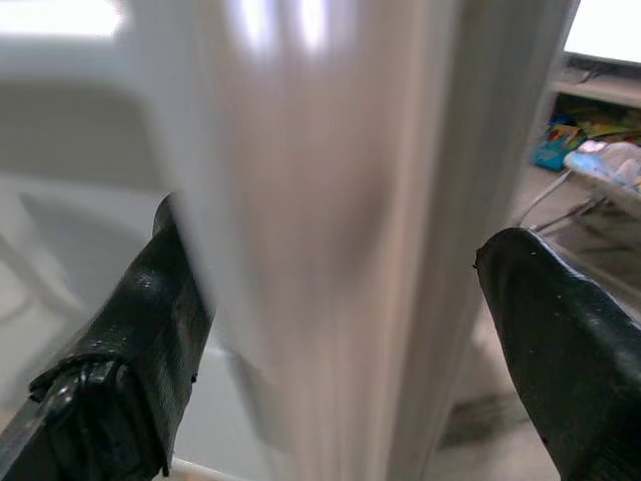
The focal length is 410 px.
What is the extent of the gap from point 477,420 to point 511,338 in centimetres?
91.6

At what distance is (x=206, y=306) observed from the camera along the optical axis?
77 mm

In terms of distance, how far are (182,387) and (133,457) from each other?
0.47 inches

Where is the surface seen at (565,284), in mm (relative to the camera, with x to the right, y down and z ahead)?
(42, 8, 69)

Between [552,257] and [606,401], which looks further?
[552,257]

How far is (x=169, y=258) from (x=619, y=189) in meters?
1.08

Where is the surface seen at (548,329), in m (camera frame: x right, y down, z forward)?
(0.041, 0.016, 0.072)

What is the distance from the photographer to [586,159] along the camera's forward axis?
3.341 ft

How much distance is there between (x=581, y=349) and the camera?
0.218 feet

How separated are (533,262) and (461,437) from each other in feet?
2.99

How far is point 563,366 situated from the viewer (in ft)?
0.23

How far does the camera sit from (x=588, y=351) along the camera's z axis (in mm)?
65

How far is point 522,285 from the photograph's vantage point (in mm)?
74

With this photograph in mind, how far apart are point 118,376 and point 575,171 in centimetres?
113.8

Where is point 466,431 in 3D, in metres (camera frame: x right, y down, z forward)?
(0.310, 0.411, 0.852)

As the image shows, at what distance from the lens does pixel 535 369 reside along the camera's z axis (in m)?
0.08

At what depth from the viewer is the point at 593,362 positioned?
0.06 metres

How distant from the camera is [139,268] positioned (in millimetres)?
71
